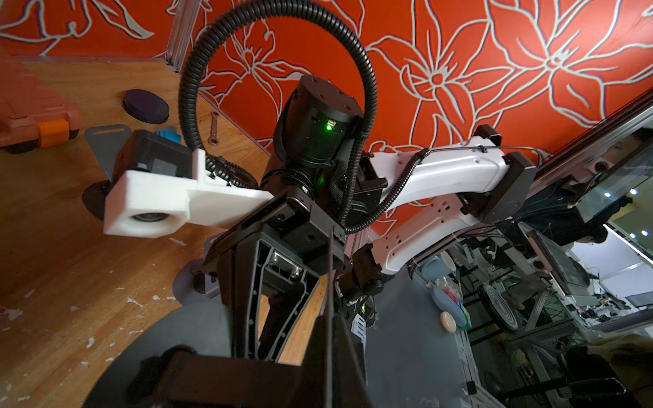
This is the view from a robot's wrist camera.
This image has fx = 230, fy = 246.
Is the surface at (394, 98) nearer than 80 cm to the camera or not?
yes
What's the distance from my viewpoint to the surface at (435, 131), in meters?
Depth: 0.651 m.
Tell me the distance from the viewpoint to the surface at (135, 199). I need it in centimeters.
Depth: 10.7 cm.
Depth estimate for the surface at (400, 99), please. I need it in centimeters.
Roughly 63.6 cm from the viewpoint.
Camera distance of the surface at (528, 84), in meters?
The camera is 0.551 m from the surface at (528, 84).
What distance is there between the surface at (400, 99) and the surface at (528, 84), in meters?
The distance is about 0.294 m.
